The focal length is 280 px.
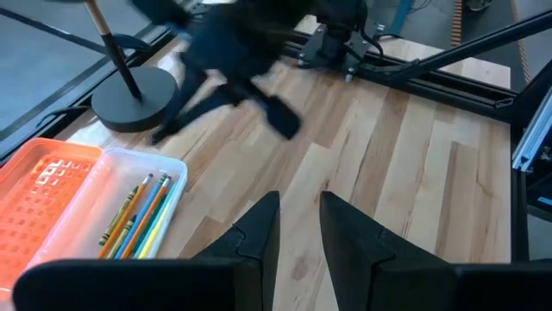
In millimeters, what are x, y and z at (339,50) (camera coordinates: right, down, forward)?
(126, -219, 570)

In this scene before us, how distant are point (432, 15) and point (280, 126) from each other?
277.4cm

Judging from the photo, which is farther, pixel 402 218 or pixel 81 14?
pixel 81 14

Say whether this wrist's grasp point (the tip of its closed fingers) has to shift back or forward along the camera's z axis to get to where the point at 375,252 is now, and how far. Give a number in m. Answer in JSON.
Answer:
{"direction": "back", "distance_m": 0.048}

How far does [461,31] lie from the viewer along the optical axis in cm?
224.5

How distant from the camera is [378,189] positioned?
17.10 inches

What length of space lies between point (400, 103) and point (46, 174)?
62.9 centimetres

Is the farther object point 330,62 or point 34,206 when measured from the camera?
point 330,62

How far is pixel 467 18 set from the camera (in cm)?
236.3

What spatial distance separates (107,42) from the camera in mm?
423

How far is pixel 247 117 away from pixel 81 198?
0.942 ft

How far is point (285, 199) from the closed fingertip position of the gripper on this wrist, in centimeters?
31.6

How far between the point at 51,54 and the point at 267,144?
2348mm

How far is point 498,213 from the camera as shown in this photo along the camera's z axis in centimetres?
41.3

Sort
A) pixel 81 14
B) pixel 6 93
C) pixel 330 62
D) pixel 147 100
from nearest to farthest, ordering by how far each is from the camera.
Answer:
pixel 147 100
pixel 330 62
pixel 6 93
pixel 81 14

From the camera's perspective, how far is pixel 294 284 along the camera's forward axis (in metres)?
0.35

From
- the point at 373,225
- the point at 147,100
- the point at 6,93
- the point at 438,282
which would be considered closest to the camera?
the point at 438,282

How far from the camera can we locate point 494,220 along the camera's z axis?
1.333ft

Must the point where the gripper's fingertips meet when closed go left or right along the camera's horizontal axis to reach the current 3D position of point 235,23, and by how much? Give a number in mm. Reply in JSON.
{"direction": "left", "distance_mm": 41}

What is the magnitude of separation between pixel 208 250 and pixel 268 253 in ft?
0.05

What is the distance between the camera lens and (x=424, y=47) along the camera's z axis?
25.74 inches

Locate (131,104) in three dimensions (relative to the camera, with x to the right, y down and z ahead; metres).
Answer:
(-0.262, -0.095, 0.497)

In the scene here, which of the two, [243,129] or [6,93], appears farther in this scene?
[6,93]

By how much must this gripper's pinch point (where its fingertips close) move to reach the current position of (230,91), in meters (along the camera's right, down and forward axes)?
(-0.054, -0.081, 0.150)

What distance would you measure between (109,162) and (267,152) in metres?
0.25

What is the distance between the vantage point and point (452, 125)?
1.686ft

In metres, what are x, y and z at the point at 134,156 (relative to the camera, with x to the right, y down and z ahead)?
(-0.222, -0.002, 0.432)
